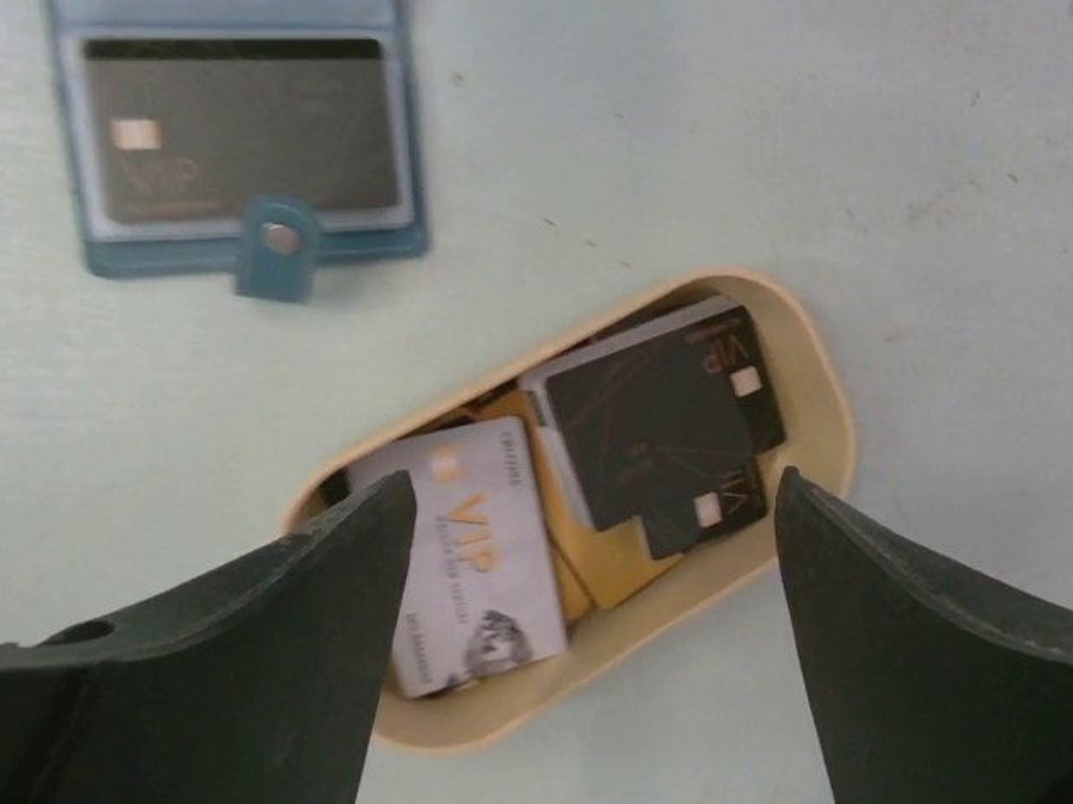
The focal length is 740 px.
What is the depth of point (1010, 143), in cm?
30.9
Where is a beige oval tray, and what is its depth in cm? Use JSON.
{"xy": [451, 723], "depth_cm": 23.6}
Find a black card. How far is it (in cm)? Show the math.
Location: (235, 119)
Edges: (96, 133), (390, 117)
Size in pixels = sqrt((390 - 96)^2 + (133 - 117)^2) = 294 px
True size ≈ 8.6 cm
Depth = focal length * true size / size in pixels = 740 * 8.6 / 294 = 21.6 cm
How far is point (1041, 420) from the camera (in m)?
0.33
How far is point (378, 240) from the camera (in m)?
0.24
